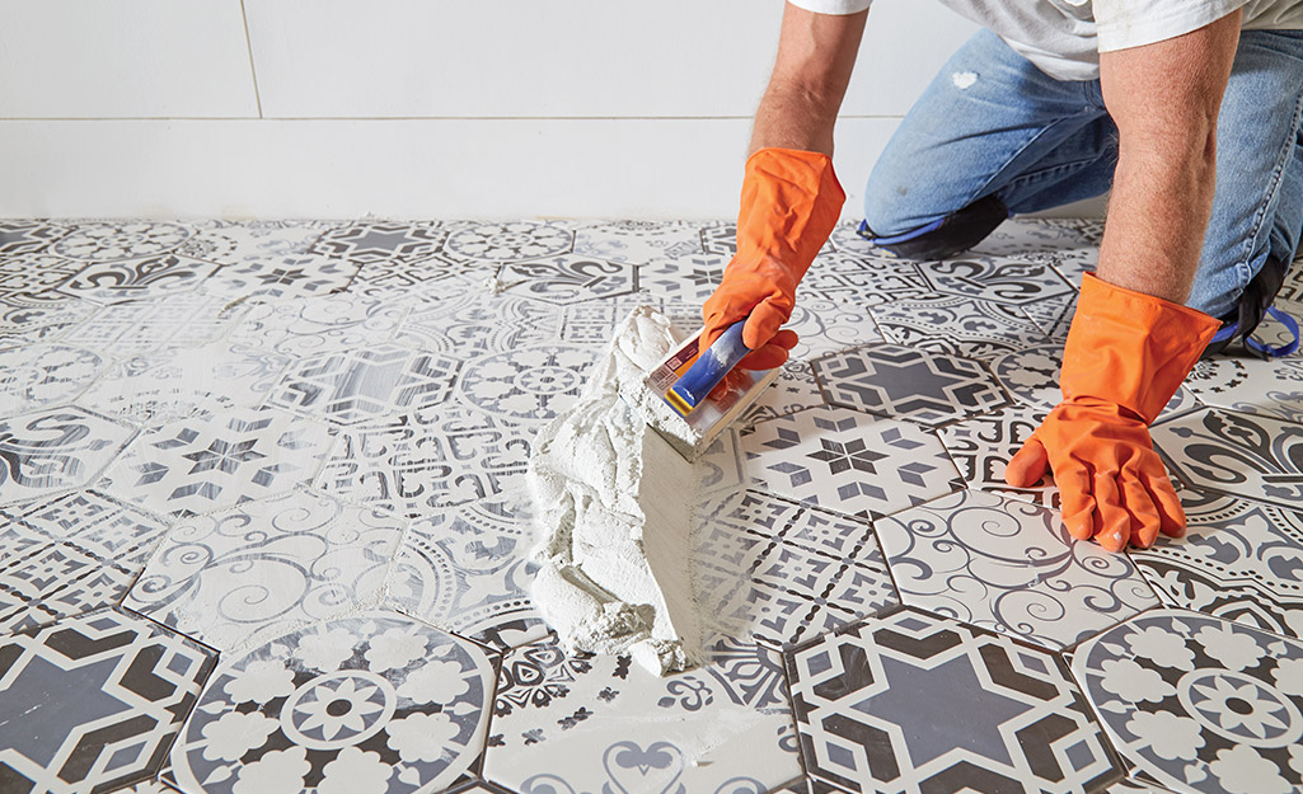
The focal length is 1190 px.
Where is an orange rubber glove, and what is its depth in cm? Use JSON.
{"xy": [1114, 414], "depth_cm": 103.4}
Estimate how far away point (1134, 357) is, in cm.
101.6
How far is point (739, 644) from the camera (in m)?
0.872
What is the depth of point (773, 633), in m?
0.883
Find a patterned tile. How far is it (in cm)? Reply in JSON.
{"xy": [1009, 569], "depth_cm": 94.9}
